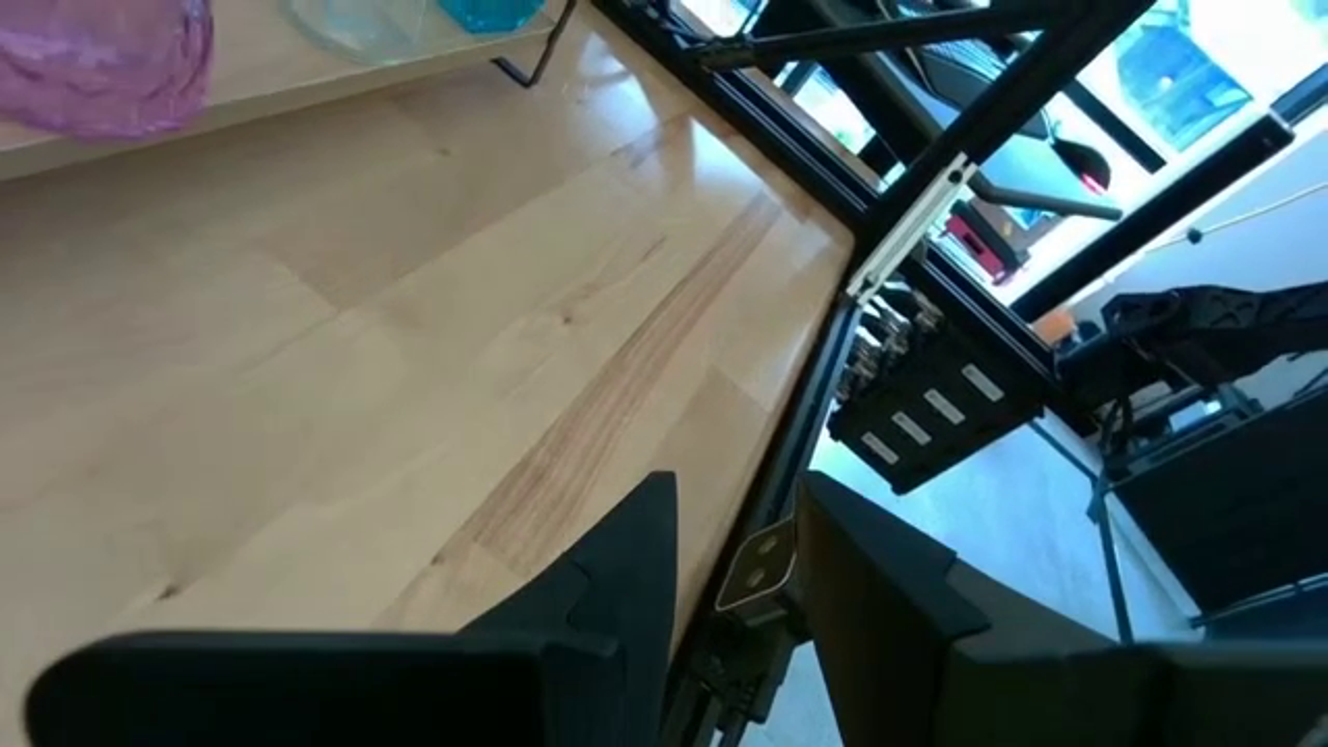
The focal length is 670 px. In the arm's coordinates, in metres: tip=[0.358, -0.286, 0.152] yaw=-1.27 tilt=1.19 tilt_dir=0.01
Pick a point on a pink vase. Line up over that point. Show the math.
Pink vase: at (104, 59)
Going straight down, the gripper lands at: (411, 726)
Gap right in the image ≈ -0.164 m
Gap up in the image ≈ 0.166 m
Image right, in the arm's axes = (cos(yaw), sin(yaw)) = (cos(-1.27), sin(-1.27)) = (0.296, -0.955)
Image up, in the arm's axes = (-sin(yaw), cos(yaw)) = (0.955, 0.296)
Move = gap right * image right + gap up * image up = -0.164 * (0.296, -0.955) + 0.166 * (0.955, 0.296) = (0.110, 0.206) m
Target = tip + move = (0.358, -0.286) + (0.110, 0.206) = (0.468, -0.080) m
Length of the move = sqrt(0.110^2 + 0.206^2) = 0.234 m
Lined up before the move (within 0.02 m)? 0.234 >= 0.02, so no
